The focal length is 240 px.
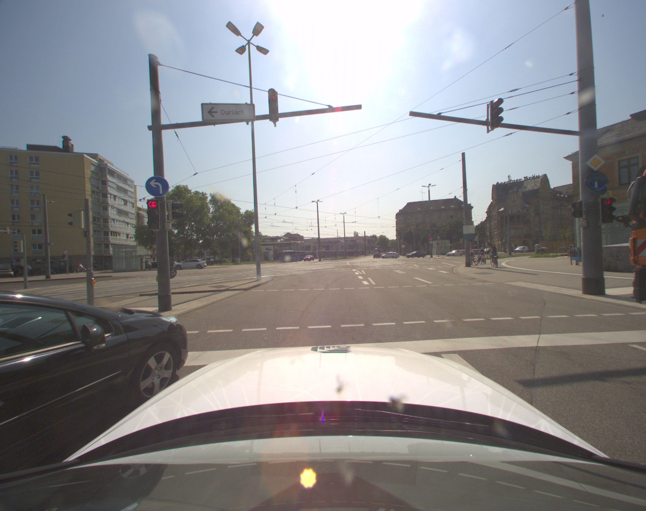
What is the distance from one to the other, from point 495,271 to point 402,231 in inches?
2563

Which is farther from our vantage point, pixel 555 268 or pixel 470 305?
pixel 555 268

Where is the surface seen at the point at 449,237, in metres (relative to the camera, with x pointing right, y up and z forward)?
(38.27, 5.23, 75.88)

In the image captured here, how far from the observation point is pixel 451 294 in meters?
8.89

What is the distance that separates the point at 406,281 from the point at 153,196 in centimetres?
1163

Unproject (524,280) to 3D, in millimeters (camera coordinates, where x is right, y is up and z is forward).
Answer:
(9835, -1300, 12098)

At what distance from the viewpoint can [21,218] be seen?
4468 centimetres

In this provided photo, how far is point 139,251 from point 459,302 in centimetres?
4920

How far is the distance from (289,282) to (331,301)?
6.50m

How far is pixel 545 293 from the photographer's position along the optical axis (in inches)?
343

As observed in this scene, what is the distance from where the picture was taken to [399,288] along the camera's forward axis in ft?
35.8

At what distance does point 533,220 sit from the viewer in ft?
261

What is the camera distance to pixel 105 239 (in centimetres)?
5190

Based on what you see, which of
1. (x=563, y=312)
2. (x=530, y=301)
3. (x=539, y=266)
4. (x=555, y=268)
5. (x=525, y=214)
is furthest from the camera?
(x=525, y=214)

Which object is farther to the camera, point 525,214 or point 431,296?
point 525,214

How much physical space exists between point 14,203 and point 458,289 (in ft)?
240

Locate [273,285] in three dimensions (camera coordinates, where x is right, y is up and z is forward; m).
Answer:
(-2.83, -1.63, 12.75)

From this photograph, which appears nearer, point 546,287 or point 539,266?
point 546,287

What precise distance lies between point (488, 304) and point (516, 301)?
1.22m

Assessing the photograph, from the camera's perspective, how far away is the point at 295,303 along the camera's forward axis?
25.0ft

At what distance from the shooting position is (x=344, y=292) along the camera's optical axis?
9997 millimetres

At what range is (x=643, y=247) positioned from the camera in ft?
13.6

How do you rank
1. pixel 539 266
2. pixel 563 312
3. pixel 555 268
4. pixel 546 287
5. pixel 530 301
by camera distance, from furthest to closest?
pixel 539 266 → pixel 555 268 → pixel 546 287 → pixel 530 301 → pixel 563 312
